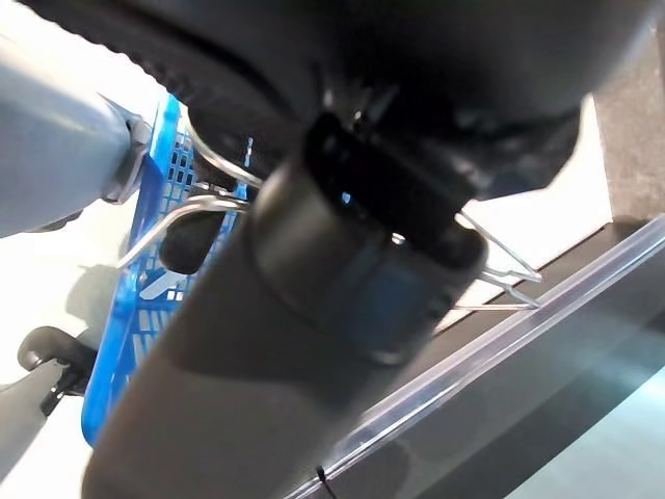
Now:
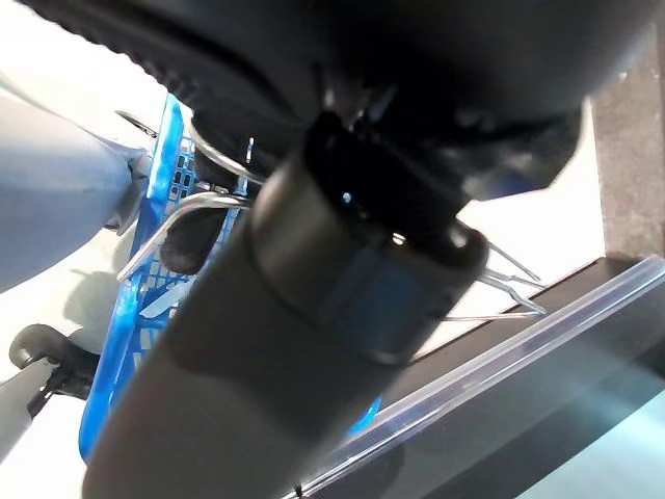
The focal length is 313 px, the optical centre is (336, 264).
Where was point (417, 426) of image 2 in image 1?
[430, 406]
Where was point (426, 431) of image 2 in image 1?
[441, 408]
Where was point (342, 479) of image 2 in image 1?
[361, 462]
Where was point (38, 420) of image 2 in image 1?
[53, 422]
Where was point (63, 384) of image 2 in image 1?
[75, 385]
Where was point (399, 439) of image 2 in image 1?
[413, 420]
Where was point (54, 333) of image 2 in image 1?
[62, 334]
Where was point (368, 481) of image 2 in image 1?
[386, 461]
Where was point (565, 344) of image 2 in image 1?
[577, 311]
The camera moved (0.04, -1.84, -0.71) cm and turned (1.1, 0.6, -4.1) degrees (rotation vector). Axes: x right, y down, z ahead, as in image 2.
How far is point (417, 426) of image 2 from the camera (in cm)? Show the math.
In image 1: (430, 406)
Lens distortion: small
With the camera's turn undone = (430, 406) rotated by (-1.1, -0.6, 4.1) degrees = (417, 419)
Shift in y = 419 − 426 = -7 px, too small to triangulate
Depth ≈ 48.8 cm
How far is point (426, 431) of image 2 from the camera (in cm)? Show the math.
In image 1: (441, 408)
Lens distortion: small
With the camera's turn undone = (441, 408) rotated by (-1.1, -0.6, 4.1) degrees = (428, 422)
Shift in y = 422 − 431 = -9 px, too small to triangulate
Depth ≈ 48.9 cm
